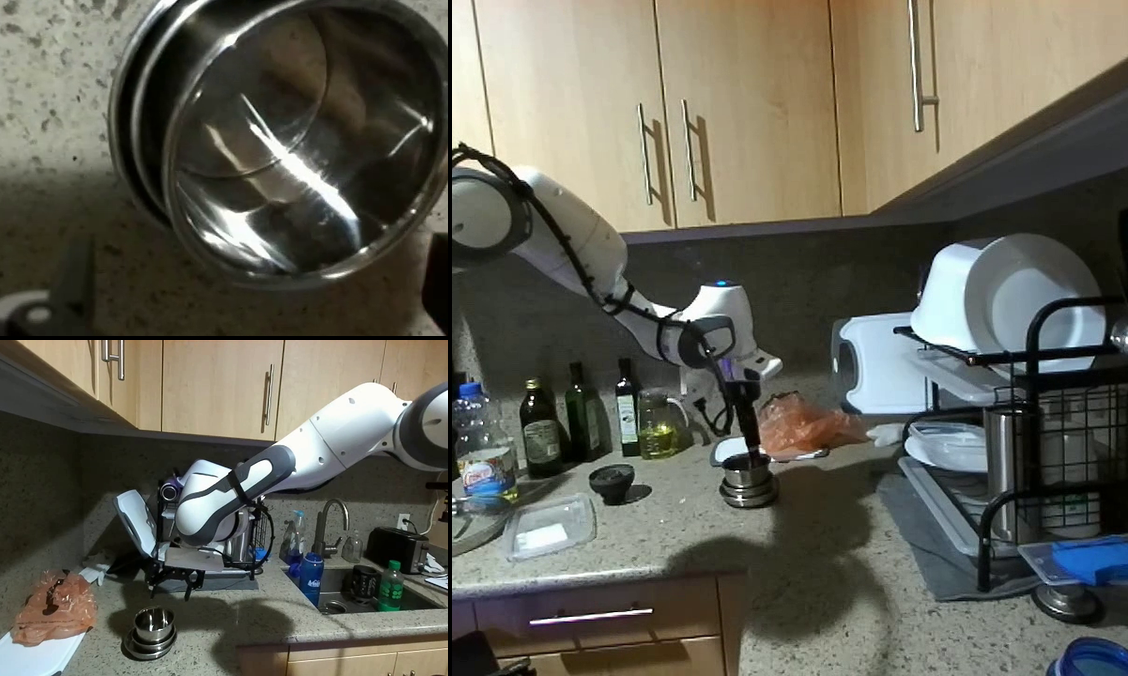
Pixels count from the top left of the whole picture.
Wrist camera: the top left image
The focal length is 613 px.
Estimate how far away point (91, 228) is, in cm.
28.8
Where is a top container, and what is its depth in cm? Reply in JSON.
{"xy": [314, 128], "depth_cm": 26.8}
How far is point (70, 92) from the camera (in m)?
0.258
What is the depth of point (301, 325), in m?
0.342
